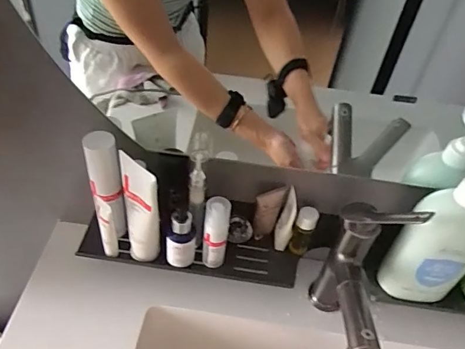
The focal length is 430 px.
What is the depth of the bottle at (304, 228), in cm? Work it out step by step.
Opposite edges: (312, 206), (294, 253)
Real size ≈ 6.8 cm
Size in pixels = sqrt((312 - 294)^2 + (253 - 206)^2) = 50 px
Depth = focal length * real size / size in pixels = 430 * 6.8 / 50 = 58.5 cm
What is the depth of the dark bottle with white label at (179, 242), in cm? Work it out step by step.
Opposite edges: (180, 209), (180, 268)
Real size ≈ 7.4 cm
Size in pixels = 268 - 209 = 59 px
Depth = focal length * real size / size in pixels = 430 * 7.4 / 59 = 53.9 cm
